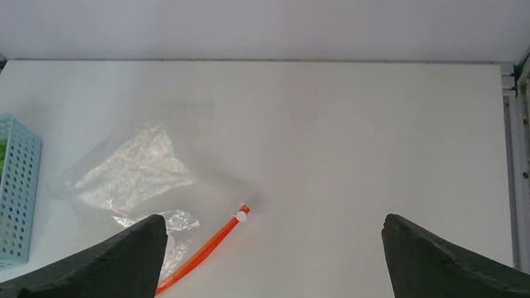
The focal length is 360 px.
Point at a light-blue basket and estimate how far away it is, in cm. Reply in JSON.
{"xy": [14, 211], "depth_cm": 63.3}
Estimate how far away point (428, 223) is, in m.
0.539
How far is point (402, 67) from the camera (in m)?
0.661
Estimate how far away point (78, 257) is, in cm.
9.5
